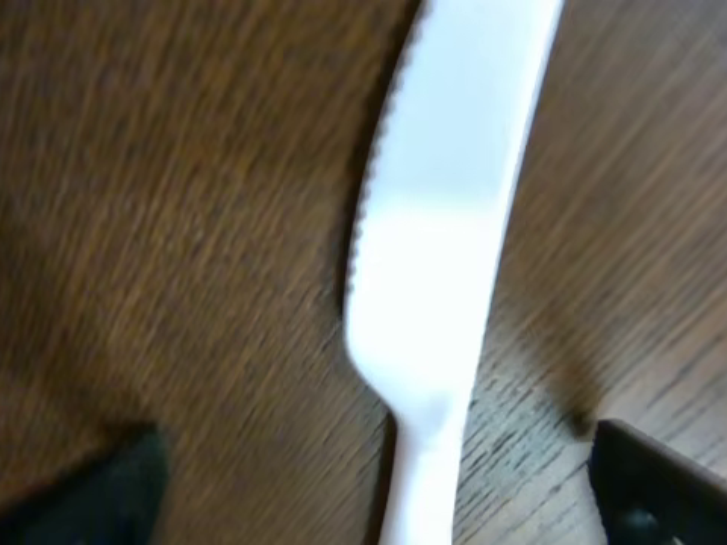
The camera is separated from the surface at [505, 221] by 0.073 m.
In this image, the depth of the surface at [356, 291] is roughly 0.078 m.
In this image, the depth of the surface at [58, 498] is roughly 0.066 m.
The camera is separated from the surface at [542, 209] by 0.073 m.
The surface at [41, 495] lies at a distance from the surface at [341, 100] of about 0.067 m.
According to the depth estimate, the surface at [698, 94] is 0.064 m from the camera.
